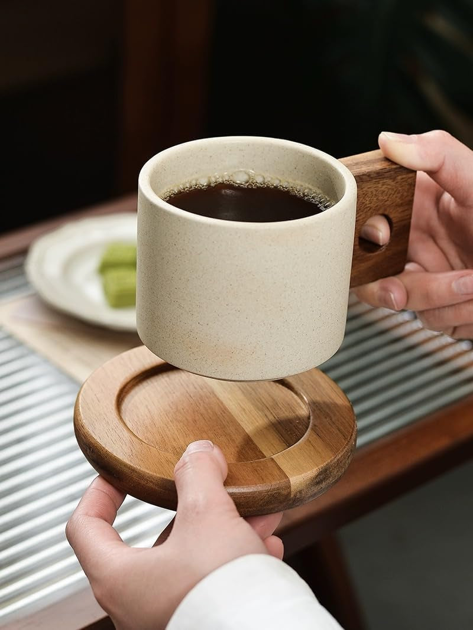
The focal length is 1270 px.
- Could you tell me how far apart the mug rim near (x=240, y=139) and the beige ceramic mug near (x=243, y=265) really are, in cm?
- 7.6 cm
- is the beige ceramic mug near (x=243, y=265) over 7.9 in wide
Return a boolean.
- False
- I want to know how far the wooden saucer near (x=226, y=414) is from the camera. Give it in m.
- 0.563 m
